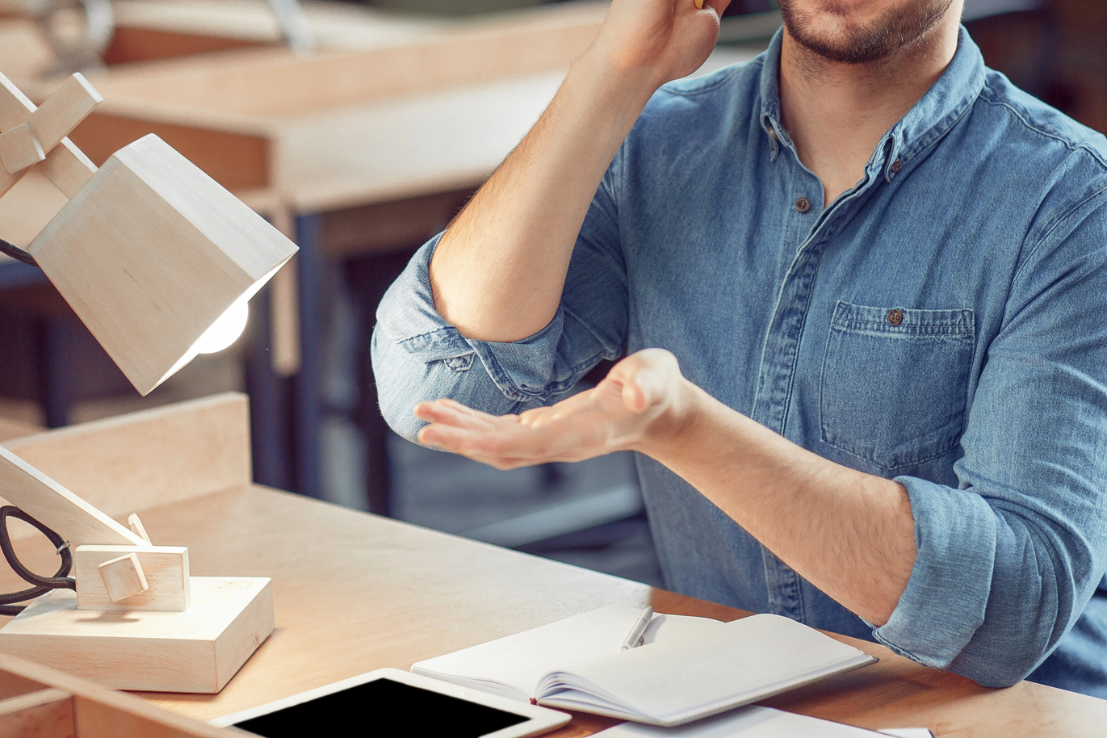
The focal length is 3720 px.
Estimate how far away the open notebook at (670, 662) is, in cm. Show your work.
Endpoints: (411, 668), (874, 660)
Real span ≈ 28.8 cm
Span in the image = sqrt((874 - 411)^2 + (668 - 660)^2) = 463 px
Distance from the camera = focal length * real span / span in the image = 3720 * 28.8 / 463 = 231.4 cm
